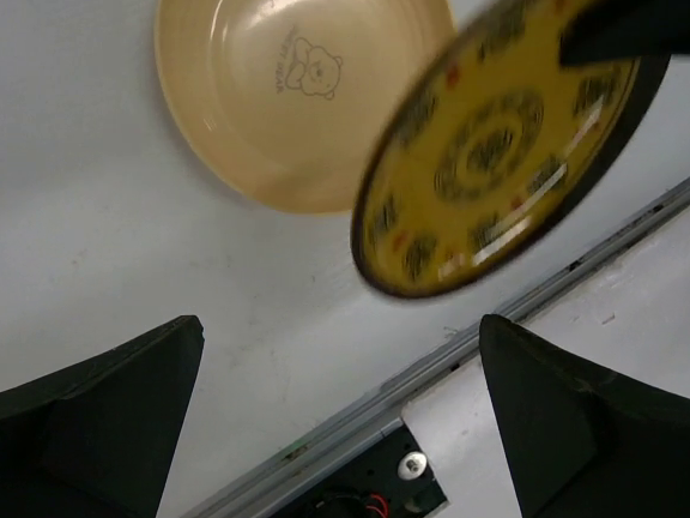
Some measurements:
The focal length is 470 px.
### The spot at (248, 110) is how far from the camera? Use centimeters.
30.9 centimetres

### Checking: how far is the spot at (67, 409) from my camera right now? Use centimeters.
8.3 centimetres

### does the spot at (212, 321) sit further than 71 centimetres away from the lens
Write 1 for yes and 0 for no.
0

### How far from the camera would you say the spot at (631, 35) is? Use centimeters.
16.3 centimetres

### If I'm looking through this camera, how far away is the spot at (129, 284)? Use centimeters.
31.6 centimetres

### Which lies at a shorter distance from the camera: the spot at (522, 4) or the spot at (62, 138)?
the spot at (522, 4)

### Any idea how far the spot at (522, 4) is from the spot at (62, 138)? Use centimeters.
26.6 centimetres

